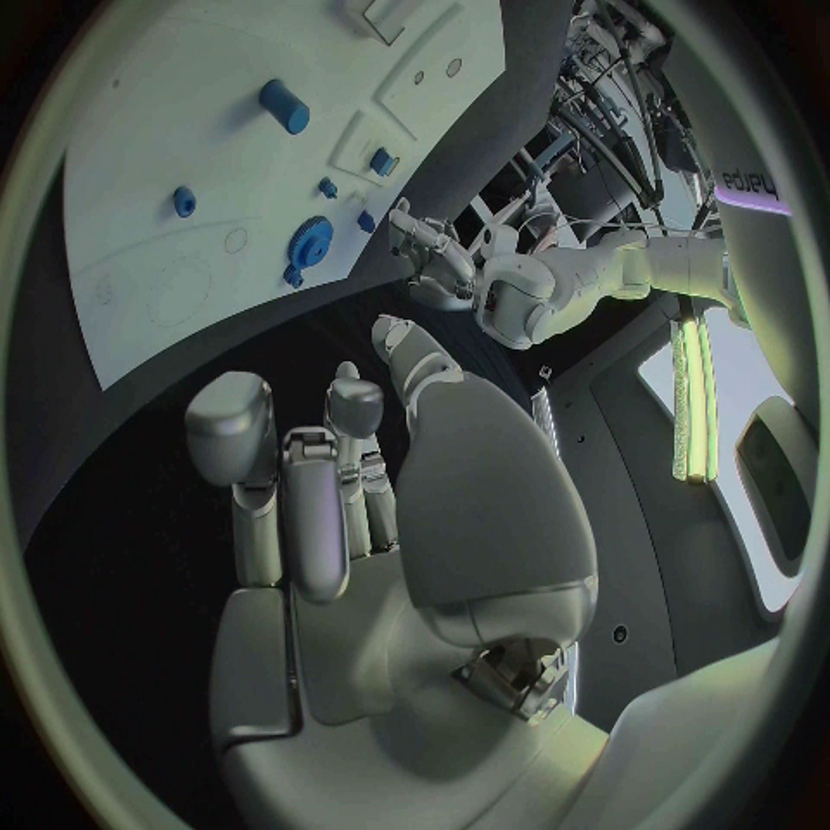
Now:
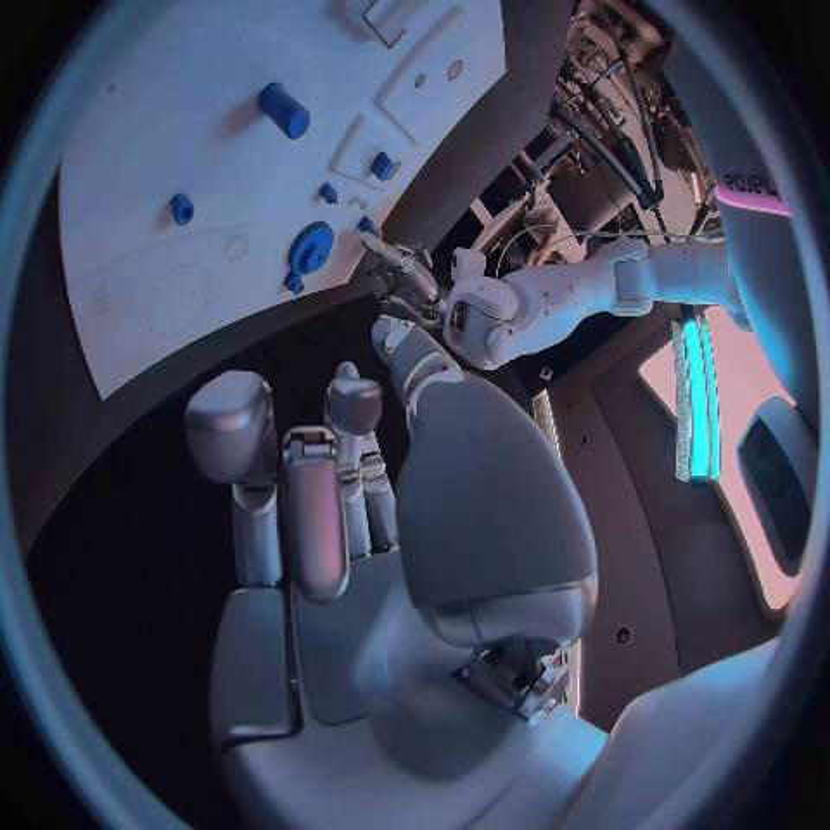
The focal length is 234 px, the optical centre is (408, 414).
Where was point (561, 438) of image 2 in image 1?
[559, 436]
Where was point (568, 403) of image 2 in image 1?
[566, 402]
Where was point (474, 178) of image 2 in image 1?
[475, 175]
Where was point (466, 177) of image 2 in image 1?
[466, 173]
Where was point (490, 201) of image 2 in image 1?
[490, 198]
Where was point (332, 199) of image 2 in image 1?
[332, 194]
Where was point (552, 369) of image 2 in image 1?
[551, 367]
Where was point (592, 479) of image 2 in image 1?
[590, 478]
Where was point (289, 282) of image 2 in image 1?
[289, 276]
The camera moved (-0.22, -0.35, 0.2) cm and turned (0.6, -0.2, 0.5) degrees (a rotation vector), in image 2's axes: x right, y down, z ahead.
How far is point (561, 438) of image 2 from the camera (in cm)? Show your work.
In image 1: (559, 436)
Lens distortion: too large to triangulate
Depth by eye ≈ 192.0 cm
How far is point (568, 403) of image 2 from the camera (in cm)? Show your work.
In image 1: (566, 402)
Lens distortion: too large to triangulate
Depth by eye ≈ 211.1 cm
